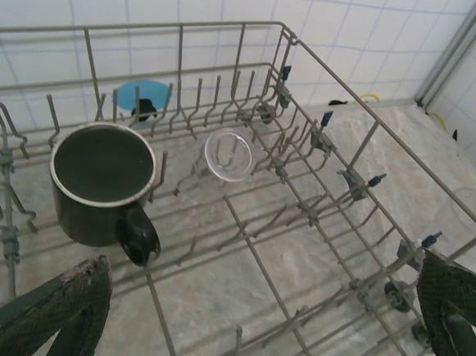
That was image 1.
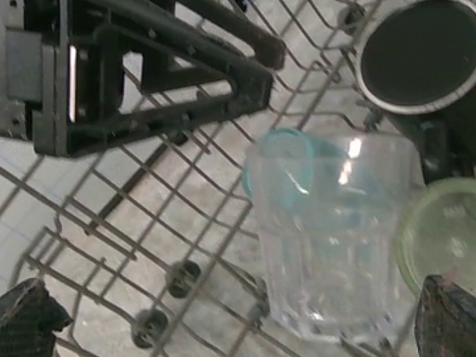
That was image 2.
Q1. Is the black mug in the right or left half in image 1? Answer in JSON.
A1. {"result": "left"}

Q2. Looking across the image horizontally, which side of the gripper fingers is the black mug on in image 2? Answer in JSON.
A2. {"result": "right"}

